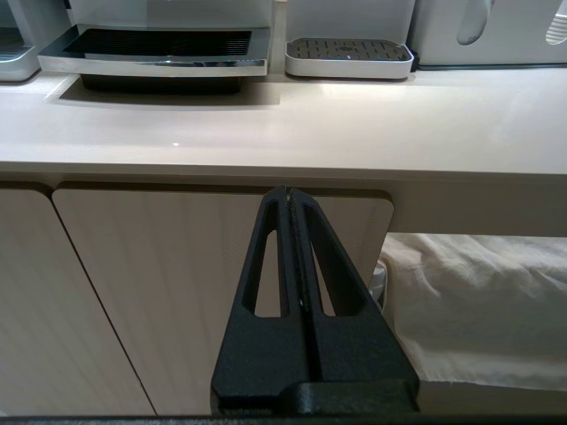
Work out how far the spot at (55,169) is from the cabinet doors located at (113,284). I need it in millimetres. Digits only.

208

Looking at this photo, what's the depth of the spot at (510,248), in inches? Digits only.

30.9

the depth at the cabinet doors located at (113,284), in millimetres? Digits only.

554

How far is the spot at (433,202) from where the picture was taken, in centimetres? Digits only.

46.4

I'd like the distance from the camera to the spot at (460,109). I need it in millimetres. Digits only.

537

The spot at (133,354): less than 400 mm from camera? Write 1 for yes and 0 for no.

0

